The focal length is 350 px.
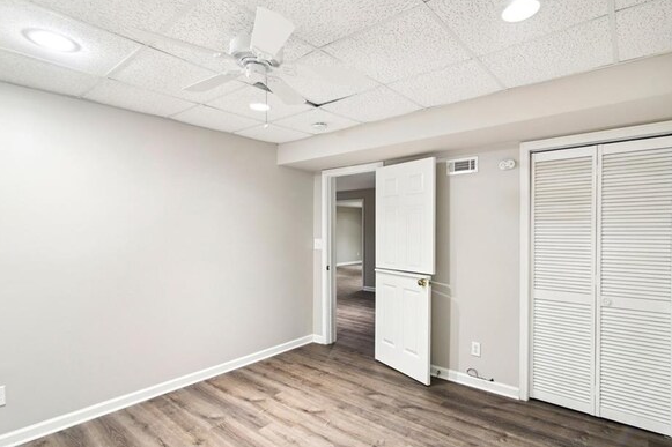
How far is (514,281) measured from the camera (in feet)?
10.1

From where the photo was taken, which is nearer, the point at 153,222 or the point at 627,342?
the point at 627,342

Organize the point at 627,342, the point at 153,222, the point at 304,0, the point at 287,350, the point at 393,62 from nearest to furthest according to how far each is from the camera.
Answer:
the point at 304,0 → the point at 393,62 → the point at 627,342 → the point at 153,222 → the point at 287,350

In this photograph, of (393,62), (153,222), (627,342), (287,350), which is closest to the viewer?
(393,62)

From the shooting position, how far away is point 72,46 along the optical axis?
2.03 metres

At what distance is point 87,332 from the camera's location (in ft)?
9.31

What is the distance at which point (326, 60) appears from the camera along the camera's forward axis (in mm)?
2111

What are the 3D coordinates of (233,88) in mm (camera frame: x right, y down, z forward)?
(-729, -962, 2548)

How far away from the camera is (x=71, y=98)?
2796 millimetres

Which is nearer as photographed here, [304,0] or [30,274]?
[304,0]

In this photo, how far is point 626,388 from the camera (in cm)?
258

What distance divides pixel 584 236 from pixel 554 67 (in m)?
1.40

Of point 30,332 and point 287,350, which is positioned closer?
point 30,332

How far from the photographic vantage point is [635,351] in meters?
2.55

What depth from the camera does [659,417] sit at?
8.01 feet

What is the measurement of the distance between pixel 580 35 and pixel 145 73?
8.42ft

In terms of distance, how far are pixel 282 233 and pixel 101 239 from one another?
6.28ft

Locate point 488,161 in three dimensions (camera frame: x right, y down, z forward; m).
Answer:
(1.43, -0.58, 3.23)

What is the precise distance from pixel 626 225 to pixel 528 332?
115cm

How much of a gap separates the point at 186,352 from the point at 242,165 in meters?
2.00

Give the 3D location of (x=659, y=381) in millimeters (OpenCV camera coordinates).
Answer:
(2353, 1151, 2447)

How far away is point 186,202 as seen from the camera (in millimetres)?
3473

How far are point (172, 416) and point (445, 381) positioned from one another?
248 cm
